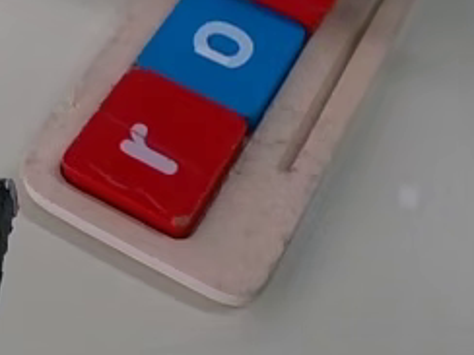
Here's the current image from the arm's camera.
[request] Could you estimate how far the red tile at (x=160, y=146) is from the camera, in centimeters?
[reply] Approx. 16.6 centimeters
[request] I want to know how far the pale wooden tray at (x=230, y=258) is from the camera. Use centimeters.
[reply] Approx. 16.3 centimeters
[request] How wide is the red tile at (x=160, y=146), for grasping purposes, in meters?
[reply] Approx. 0.031 meters
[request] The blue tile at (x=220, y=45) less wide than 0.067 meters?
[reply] Yes
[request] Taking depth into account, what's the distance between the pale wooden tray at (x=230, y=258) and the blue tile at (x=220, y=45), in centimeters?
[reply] Approx. 5.2 centimeters
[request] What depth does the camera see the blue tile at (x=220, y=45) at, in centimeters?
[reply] Approx. 18.2 centimeters
